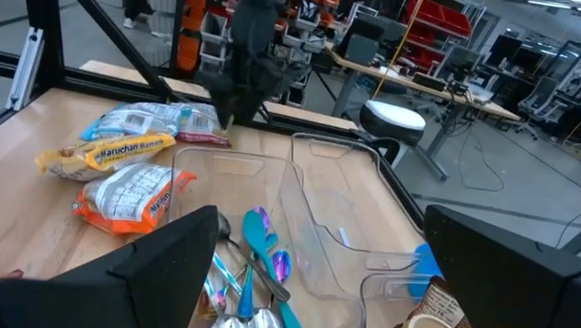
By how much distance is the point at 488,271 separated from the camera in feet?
0.251

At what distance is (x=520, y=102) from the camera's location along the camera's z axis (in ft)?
16.851

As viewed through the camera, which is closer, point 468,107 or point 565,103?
point 468,107

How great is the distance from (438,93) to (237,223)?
2439 mm

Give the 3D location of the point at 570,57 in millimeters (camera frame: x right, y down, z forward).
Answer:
(4397, -1667, 4669)

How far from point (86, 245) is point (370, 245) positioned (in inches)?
15.72

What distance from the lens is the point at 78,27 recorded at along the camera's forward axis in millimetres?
2980

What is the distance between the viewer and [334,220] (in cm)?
51.8

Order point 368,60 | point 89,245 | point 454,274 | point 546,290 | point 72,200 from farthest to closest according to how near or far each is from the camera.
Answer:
point 368,60 > point 72,200 > point 89,245 > point 454,274 > point 546,290

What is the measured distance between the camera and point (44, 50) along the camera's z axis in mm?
554

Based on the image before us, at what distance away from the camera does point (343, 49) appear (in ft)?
7.358

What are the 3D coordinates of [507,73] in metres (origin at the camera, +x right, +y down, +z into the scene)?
(3.541, -1.474, 4.827)

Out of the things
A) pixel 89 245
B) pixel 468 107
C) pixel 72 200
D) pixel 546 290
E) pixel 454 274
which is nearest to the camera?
pixel 546 290

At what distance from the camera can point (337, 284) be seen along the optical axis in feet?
1.294

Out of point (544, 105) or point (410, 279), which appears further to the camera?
point (544, 105)

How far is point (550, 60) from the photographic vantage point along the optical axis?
15.766ft

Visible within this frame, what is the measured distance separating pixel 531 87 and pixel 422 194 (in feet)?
13.885

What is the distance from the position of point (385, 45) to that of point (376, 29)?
38.7 cm

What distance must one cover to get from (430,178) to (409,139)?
95.2 cm

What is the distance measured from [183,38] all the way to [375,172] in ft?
7.722

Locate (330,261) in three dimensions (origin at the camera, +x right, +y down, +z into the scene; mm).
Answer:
(52, 126, 386)

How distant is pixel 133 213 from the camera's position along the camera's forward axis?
34.8 centimetres

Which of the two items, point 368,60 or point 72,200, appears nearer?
point 72,200
